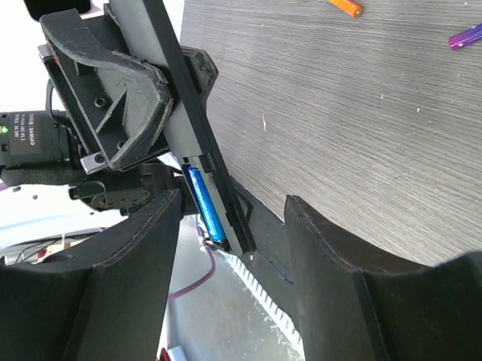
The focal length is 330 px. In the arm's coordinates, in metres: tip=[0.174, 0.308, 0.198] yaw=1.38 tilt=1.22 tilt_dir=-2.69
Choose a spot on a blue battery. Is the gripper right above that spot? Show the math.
Blue battery: pixel (213, 223)
Spot straight below the gripper: (231, 199)
Offset right in the picture ≈ -0.019 m
Offset up in the picture ≈ -0.015 m
Picture right, in the arm's axes = (cos(yaw), sin(yaw)) = (cos(1.38), sin(1.38)) = (0.190, 0.982)
Picture up, in the arm's axes = (-sin(yaw), cos(yaw)) = (-0.982, 0.190)
Move = offset right · picture right + offset up · picture up = -0.019 · (0.190, 0.982) + (-0.015) · (-0.982, 0.190) = (0.011, -0.022) m
New position = tip + move = (0.174, 0.308) + (0.011, -0.022) = (0.185, 0.286) m
Length of the move = √(0.011² + (-0.022)²) = 0.025 m
Lined up (within 0.02 m)? 0.025 ≥ 0.02, so no
